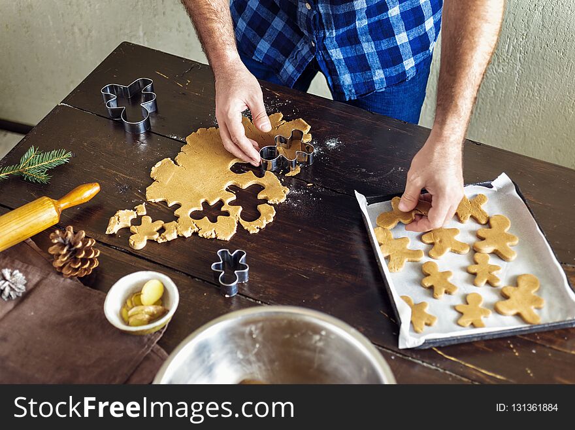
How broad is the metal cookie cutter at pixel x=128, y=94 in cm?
8.1 cm
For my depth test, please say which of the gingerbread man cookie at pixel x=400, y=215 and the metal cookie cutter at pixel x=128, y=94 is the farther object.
the metal cookie cutter
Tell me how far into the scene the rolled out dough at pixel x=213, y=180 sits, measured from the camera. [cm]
117.3 cm
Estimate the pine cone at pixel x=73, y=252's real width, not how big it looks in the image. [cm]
6.8 cm
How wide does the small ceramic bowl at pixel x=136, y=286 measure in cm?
9.0 cm
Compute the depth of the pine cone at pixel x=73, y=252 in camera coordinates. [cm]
102.7 cm
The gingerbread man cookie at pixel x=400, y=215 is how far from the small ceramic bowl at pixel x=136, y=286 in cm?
35.8 cm
